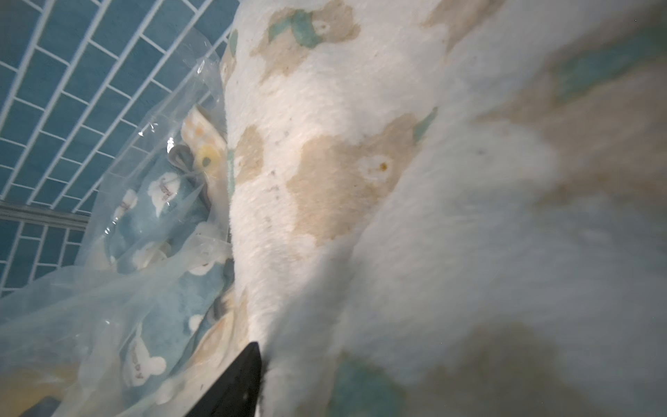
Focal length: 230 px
Tool tip moves 1 inch along its heading. Still short of the cream bear-print blanket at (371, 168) afterwards? yes
Looking at the gripper, is the cream bear-print blanket off to its left or its right? right
in gripper frame, up/down to the cream bear-print blanket? Roughly is fine. up 2 inches
